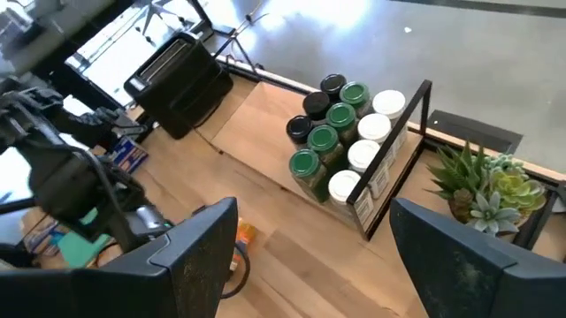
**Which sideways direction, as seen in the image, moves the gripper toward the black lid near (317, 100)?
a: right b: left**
a

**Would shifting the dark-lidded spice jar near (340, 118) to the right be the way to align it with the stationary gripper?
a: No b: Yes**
a

